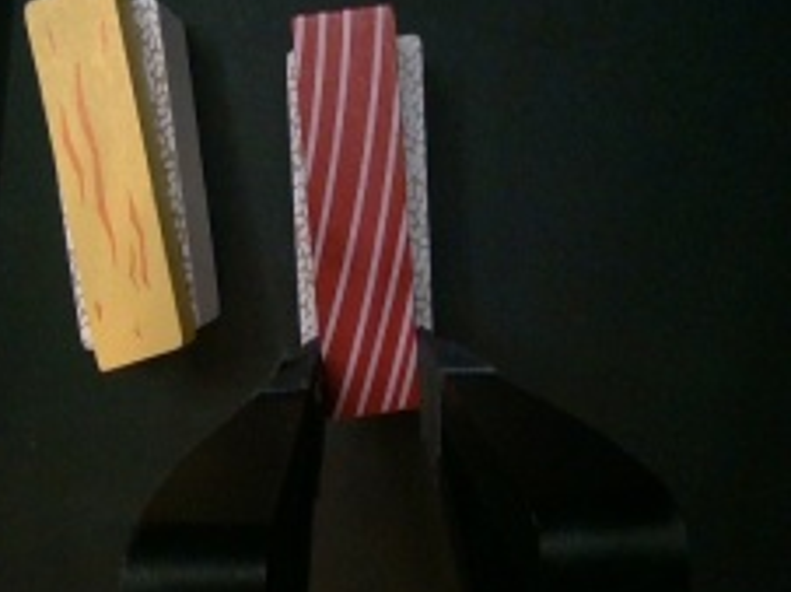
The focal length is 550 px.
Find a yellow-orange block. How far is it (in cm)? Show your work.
Position in the image: (96, 106)
Edges: (61, 179), (151, 162)
Size in pixels = sqrt((151 - 61)^2 + (179 - 162)^2) = 92 px
True size: about 2.5 cm
Depth = focal length * true size / size in pixels = 550 * 2.5 / 92 = 14.9 cm
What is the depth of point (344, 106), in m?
0.130
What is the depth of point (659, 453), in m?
0.156
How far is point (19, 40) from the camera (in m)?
0.176
